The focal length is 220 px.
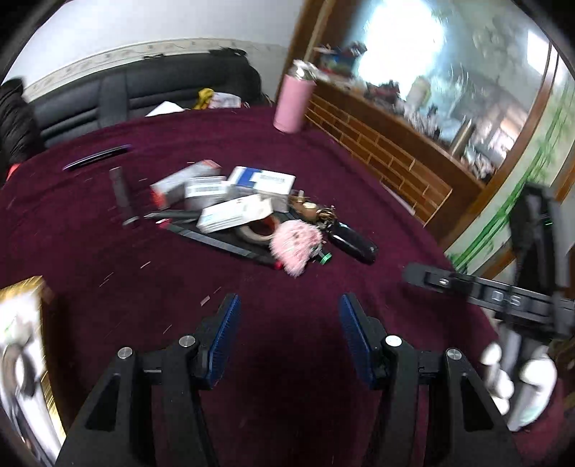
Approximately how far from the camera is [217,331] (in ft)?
0.26

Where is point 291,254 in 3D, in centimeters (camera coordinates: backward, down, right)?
(-22.2, 1.2, 0.3)

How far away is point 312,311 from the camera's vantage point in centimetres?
21.6

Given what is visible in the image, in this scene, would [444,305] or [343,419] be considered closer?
[343,419]

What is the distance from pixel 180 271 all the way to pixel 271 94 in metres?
1.73

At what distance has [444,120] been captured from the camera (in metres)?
0.67

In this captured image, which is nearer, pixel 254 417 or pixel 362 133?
pixel 254 417

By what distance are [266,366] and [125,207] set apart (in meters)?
0.25

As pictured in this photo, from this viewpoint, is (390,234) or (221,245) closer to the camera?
(221,245)

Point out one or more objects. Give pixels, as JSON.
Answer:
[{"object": "gold-rimmed tray", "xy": [34, 287]}]

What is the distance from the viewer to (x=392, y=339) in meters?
0.07

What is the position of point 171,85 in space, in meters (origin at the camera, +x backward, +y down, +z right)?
(-0.890, -0.908, -0.668)

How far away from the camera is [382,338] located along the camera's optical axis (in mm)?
76

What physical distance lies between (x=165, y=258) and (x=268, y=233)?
4.73 inches

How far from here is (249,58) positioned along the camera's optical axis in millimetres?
1159

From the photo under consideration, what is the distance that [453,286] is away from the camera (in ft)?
0.40

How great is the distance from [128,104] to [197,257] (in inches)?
48.92

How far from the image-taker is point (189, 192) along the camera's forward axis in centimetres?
23.6
